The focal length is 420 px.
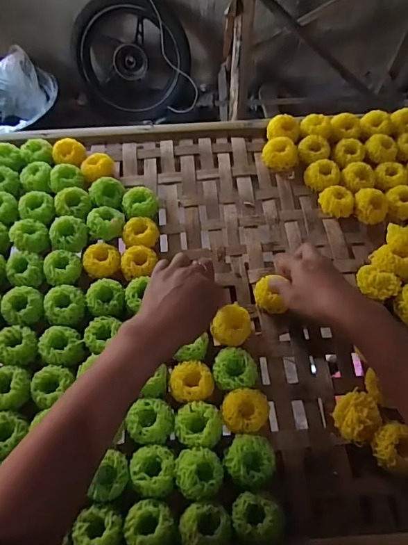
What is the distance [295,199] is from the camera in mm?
634

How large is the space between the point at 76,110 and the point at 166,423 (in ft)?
7.023

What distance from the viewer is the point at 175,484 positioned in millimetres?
432

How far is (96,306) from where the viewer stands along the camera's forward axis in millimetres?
525

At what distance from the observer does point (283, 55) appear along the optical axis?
2104mm

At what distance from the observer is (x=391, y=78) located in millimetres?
2024

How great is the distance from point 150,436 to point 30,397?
146 millimetres

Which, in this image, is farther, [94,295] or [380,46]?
[380,46]

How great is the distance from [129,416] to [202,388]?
8.6 centimetres

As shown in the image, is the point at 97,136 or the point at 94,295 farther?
the point at 97,136

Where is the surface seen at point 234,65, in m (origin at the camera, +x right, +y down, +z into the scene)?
(0.112, -0.751, 1.526)

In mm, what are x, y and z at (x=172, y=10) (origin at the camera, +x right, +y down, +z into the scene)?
(-139, -1150, 1847)

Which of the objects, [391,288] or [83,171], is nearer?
[391,288]

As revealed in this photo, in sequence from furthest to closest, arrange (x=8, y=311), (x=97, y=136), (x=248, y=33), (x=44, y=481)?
(x=248, y=33) → (x=97, y=136) → (x=8, y=311) → (x=44, y=481)

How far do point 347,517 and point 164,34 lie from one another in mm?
1992

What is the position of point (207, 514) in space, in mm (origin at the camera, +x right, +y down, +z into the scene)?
(4, 235, 409)

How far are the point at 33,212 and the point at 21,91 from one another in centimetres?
184.0

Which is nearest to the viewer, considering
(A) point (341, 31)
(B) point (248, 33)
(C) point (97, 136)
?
(C) point (97, 136)

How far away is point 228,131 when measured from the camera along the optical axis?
2.283ft

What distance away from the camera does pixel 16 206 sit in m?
0.607

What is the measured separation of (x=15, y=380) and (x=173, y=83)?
186.0 centimetres

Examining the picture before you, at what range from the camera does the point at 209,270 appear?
1.635 ft

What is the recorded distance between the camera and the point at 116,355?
381mm
